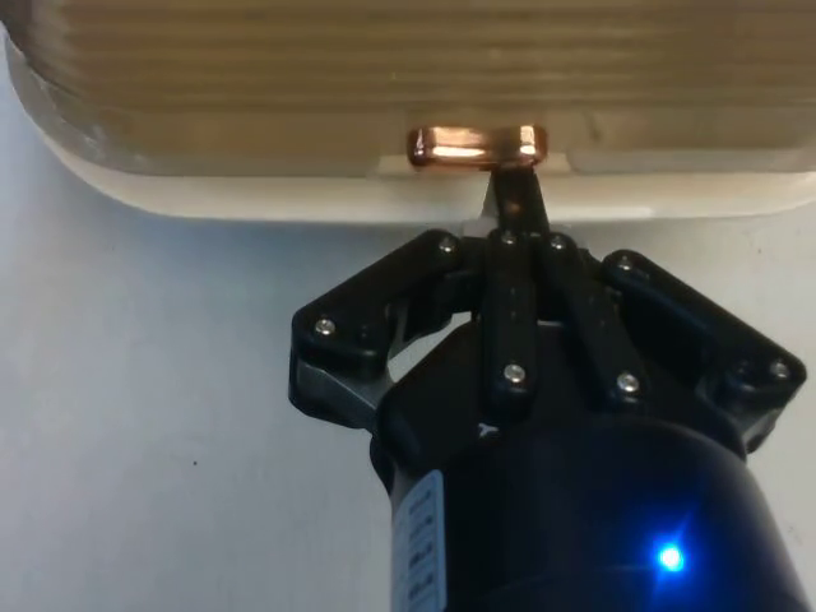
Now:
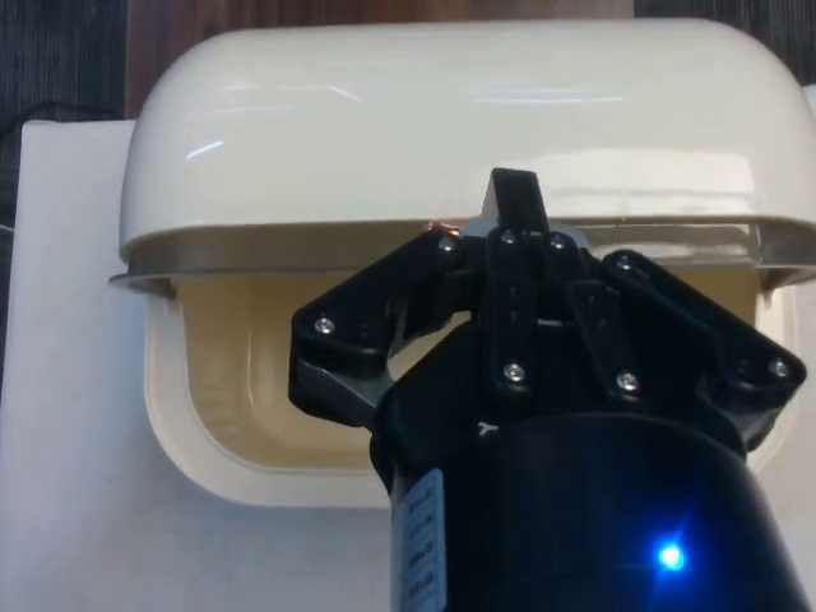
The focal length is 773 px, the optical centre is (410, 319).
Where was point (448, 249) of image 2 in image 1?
moved
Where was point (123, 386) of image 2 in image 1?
[19, 113]
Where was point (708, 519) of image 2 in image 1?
on the gripper
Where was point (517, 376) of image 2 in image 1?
moved
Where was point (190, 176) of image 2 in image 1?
out of view
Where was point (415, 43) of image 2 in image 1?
out of view
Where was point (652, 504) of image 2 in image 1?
on the gripper
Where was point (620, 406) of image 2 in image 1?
on the gripper
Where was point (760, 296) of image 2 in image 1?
out of view
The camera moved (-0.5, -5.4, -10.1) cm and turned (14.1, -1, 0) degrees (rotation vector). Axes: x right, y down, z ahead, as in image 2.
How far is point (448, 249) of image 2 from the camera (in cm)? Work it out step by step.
Same point in image 1: it moved, so can't triangulate
Estimated depth ≈ 18.1 cm
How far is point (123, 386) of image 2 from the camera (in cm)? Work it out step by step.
Same point in image 1: (19, 113)
Lens distortion: small
With the camera's turn undone = (19, 113) rotated by (-14.1, 1, 0) degrees = (49, 309)
Disparity in y = 309 − 386 = -77 px
Pixels from centre = 309 − 319 = -10 px
Depth = (focal length × move down − pixels from centre × move ahead) / disparity = (773 × (-5.4) − (-10) × (-10.1)) / (-77) = (-4174.2 − 101) / (-77) = -4275.2 / (-77) = 55.5 cm
